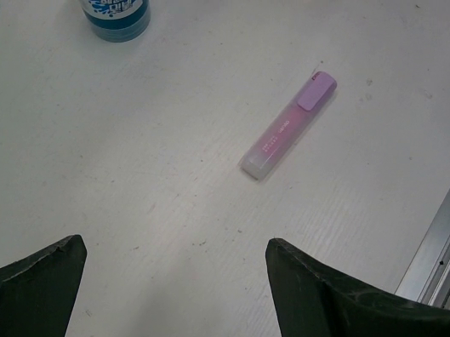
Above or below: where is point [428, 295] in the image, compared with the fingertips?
below
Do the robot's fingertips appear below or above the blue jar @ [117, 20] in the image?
below
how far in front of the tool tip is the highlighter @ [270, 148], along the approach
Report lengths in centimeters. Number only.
14.4
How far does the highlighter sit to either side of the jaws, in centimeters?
right 7.9
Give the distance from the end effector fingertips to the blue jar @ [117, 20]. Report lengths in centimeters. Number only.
24.9
